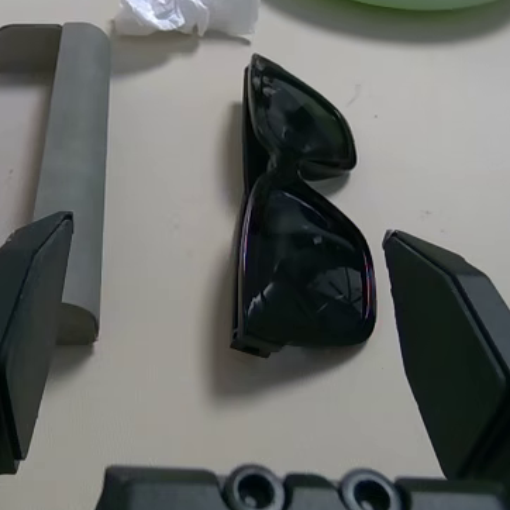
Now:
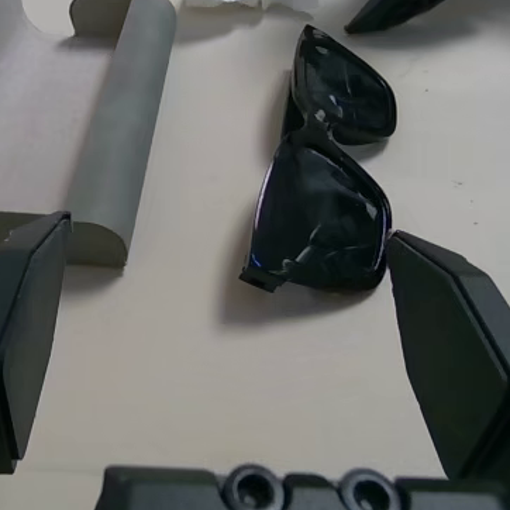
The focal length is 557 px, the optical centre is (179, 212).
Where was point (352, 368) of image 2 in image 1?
[362, 432]
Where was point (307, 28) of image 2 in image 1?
[255, 57]
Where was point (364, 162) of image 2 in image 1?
[333, 199]
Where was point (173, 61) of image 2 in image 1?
[113, 97]
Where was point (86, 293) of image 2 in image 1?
[54, 380]
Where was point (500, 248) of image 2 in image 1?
hidden
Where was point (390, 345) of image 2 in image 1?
[395, 400]
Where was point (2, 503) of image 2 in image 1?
out of view
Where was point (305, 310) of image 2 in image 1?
[300, 371]
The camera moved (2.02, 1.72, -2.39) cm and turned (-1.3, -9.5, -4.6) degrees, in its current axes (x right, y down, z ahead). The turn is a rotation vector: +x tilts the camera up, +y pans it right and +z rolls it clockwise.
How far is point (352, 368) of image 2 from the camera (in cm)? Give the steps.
Match in image 1: (362, 432)
Lens distortion: small
Without the rotation = (362, 432) rotated by (1.3, 9.5, 4.6) degrees = (449, 451)
Parallax in x = 449 − 352 = 97 px
Pixels from centre = 449 − 179 = 270 px
Depth = (focal length × move right − pixels from centre × move ahead) ÷ parallax = (557 × 2.02 − 270 × (-2.39)) ÷ 97 = (1125.14 − (-645.3)) ÷ 97 = 1770.44 ÷ 97 = 18.3 cm
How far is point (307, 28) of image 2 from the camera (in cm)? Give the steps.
Match in image 1: (255, 57)
Lens distortion: small
Without the rotation = (255, 57) rotated by (1.3, 9.5, 4.6) degrees = (366, 48)
Parallax in x = 366 − 307 = 59 px
Pixels from centre = 366 − 179 = 187 px
Depth = (focal length × move right − pixels from centre × move ahead) ÷ parallax = (557 × 2.02 − 187 × (-2.39)) ÷ 59 = (1125.14 − (-446.93)) ÷ 59 = 1572.07 ÷ 59 = 26.6 cm
